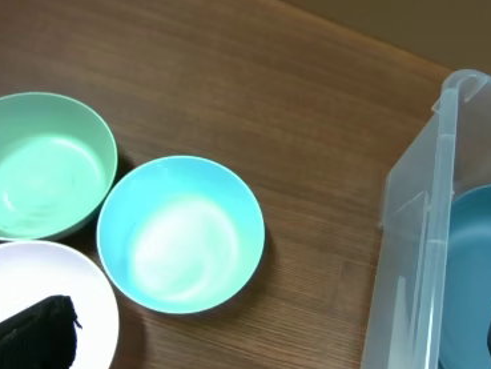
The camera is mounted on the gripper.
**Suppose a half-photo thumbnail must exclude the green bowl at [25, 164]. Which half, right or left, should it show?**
right

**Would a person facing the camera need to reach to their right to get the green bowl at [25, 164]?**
yes

